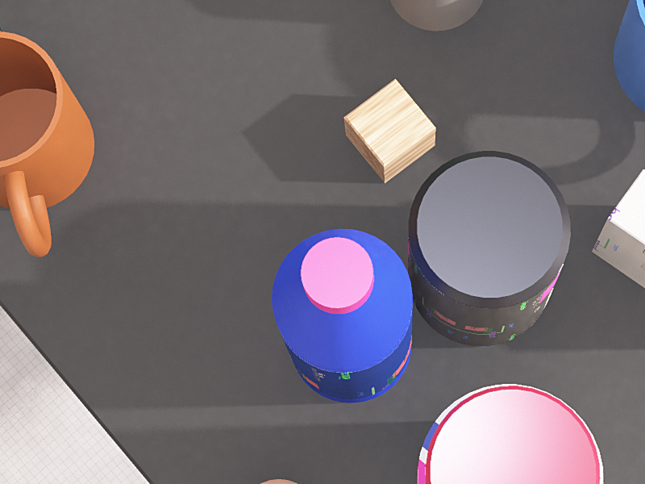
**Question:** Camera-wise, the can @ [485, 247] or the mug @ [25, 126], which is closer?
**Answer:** the can

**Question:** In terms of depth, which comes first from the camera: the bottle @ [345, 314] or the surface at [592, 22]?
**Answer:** the bottle @ [345, 314]

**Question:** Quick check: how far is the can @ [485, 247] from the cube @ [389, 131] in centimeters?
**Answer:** 11.8 cm

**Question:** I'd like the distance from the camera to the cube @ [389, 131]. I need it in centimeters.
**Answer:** 84.7 cm

